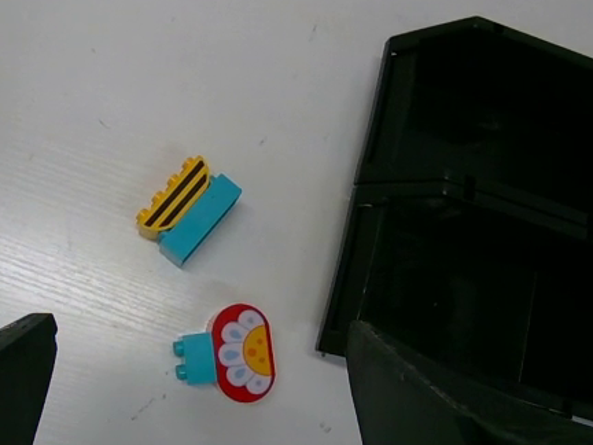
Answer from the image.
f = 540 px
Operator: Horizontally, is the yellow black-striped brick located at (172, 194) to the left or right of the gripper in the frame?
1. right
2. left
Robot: 2
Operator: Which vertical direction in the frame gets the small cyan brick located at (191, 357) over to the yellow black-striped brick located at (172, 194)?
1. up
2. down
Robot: 1
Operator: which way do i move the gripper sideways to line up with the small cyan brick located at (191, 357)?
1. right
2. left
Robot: 2
